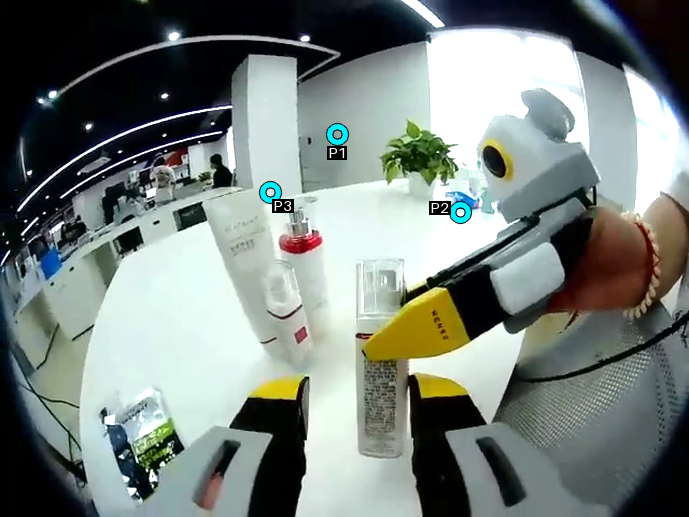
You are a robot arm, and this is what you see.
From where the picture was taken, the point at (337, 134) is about 9 feet away.
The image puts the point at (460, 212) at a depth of 3 feet.
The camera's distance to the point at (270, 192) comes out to 8 feet.
